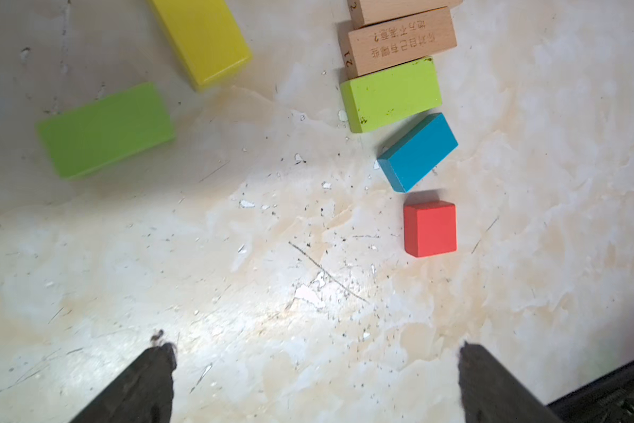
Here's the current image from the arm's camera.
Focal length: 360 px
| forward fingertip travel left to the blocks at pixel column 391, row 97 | 14.7 cm. |
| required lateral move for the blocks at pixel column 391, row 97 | Right. |
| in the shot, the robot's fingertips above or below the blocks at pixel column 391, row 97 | Below. |
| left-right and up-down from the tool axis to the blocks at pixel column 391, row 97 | Right 5.0 cm, then up 2.6 cm. |
